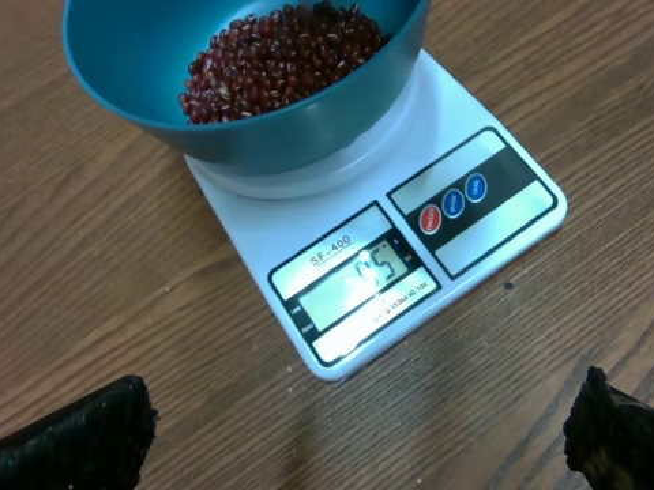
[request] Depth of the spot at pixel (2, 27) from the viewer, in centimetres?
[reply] 39.7 centimetres
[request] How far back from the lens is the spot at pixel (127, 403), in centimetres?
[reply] 9.1 centimetres
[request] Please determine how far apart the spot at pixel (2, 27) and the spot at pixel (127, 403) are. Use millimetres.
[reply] 439 millimetres
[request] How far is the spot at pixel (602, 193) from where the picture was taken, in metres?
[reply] 0.222 metres
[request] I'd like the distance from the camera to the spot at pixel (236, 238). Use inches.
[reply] 9.3 inches
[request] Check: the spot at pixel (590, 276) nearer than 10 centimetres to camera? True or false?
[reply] false
